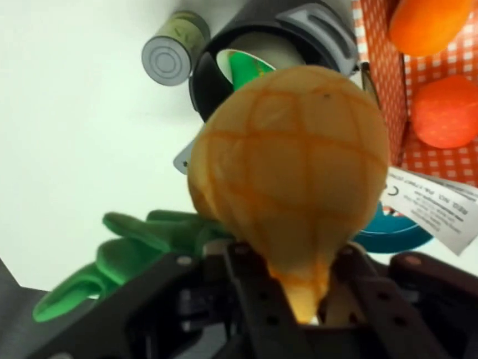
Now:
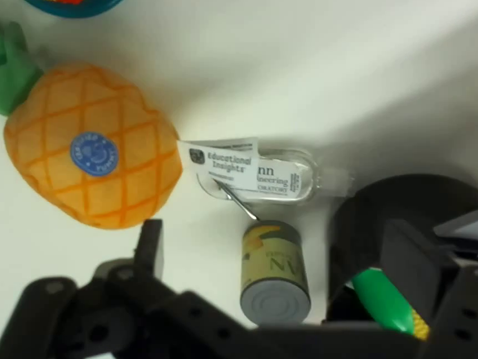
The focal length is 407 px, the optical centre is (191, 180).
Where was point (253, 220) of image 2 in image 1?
[178, 2]
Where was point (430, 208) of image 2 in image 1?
[289, 8]
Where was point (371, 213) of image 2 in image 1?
[254, 9]
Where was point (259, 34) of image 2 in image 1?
out of view
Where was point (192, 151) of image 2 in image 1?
out of view
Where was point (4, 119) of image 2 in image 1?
out of view
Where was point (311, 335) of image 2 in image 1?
on the gripper
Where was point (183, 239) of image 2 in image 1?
[121, 11]
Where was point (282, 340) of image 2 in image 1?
on the gripper
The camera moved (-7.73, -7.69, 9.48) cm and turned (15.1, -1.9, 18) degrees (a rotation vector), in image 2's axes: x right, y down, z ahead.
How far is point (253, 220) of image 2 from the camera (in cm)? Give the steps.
Match in image 1: (178, 2)
Lens distortion: small
Corrected for the turn = (178, 2) rotated by (-15.1, 1.9, -18) degrees = (157, 127)
Disparity in x = 157 - 253 = -96 px
Pixels from centre = 157 - 191 = -34 px
Depth = (focal length * move right - pixels from centre * move ahead) / disparity = (407 * (-7.73) - (-34) * 9.48) / (-96) = (-3146.11 - (-322.32)) / (-96) = -2823.79 / (-96) = 29.4 cm
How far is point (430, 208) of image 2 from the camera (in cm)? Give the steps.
Match in image 1: (289, 8)
Lens distortion: small
Corrected for the turn = (289, 8) rotated by (-15.1, 1.9, -18) degrees = (257, 100)
Disparity in x = 257 - 430 = -173 px
Pixels from centre = 257 - 191 = 66 px
Depth = (focal length * move right - pixels from centre * move ahead) / disparity = (407 * (-7.73) - 66 * 9.48) / (-173) = (-3146.11 - 625.68) / (-173) = -3771.79 / (-173) = 21.8 cm
